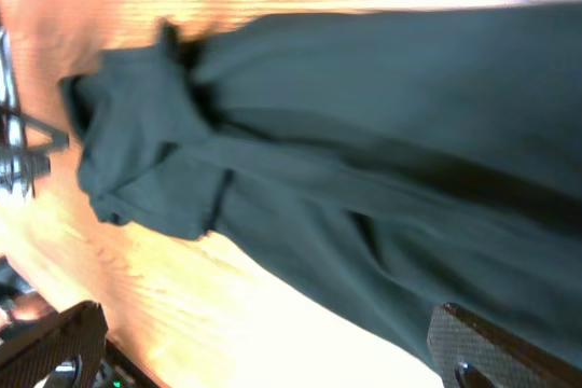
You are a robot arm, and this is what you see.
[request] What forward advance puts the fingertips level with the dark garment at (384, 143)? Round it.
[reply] 0.12 m
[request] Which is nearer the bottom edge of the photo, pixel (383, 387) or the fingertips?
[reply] pixel (383, 387)
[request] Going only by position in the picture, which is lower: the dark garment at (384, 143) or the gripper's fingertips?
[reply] the gripper's fingertips
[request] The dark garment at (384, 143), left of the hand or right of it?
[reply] right
